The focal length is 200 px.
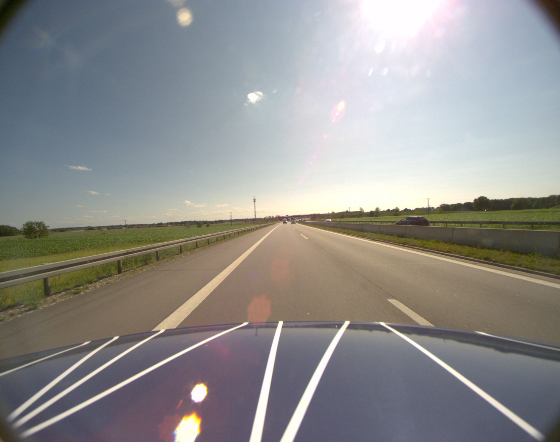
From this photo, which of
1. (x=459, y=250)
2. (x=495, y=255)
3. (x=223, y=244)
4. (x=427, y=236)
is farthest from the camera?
(x=223, y=244)

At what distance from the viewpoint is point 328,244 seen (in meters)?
12.8

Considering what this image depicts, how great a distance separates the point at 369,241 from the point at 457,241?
5522 millimetres

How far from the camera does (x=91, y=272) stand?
529 centimetres

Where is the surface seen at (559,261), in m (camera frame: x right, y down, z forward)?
(7.75, 1.07, 5.46)

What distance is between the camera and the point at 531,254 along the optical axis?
622 centimetres

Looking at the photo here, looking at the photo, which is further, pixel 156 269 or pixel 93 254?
pixel 93 254

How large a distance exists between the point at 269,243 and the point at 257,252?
3.62 m

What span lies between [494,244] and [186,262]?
39.6 ft

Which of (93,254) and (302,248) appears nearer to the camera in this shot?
(302,248)

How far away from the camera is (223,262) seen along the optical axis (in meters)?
8.21

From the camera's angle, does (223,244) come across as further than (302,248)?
Yes

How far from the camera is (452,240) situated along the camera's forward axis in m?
9.18

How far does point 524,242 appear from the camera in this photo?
21.2 ft

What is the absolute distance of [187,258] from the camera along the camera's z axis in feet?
31.8

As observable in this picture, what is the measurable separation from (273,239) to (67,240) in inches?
3059

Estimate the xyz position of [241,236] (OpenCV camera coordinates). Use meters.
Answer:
(-4.29, 1.48, 21.51)

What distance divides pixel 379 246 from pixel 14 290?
13111mm

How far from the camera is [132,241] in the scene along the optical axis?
4873cm

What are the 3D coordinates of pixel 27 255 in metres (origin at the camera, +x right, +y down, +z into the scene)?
(-40.22, 5.17, 31.21)

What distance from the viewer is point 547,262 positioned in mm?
5656

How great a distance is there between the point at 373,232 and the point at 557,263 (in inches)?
453

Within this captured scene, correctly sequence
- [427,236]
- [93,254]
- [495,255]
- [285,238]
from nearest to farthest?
[495,255] → [427,236] → [285,238] → [93,254]
